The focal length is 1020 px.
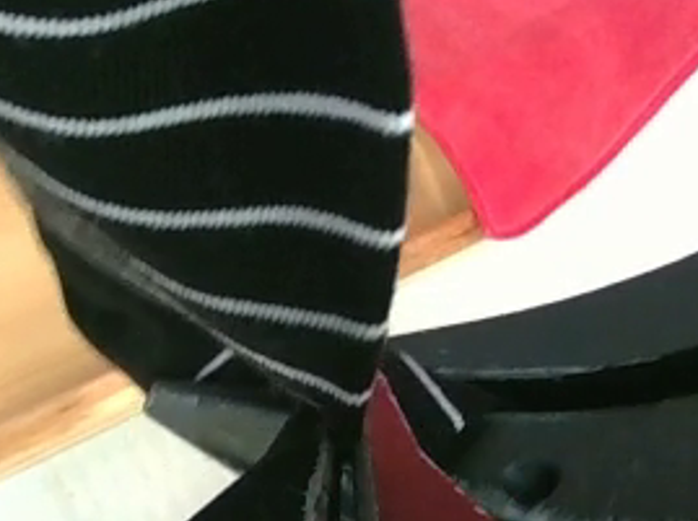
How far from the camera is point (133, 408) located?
40.6 centimetres

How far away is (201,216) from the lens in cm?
11.1

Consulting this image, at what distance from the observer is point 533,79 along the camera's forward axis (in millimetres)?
453

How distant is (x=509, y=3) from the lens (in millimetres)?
425

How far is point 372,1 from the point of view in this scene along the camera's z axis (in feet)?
0.285

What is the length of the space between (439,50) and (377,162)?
38.4cm

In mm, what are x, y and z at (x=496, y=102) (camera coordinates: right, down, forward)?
(70, -75, 480)

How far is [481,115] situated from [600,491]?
1.204ft

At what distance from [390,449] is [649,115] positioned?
1.093 feet

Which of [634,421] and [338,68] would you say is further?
[634,421]

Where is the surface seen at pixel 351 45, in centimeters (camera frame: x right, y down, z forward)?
(0.0, -1.9, 9.1)

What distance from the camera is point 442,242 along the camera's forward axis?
0.485m

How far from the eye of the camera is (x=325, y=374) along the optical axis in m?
0.123

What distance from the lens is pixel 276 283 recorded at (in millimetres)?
115

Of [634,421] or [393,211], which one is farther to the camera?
[634,421]

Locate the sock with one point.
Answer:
(159, 29)

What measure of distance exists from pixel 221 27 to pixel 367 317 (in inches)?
1.47
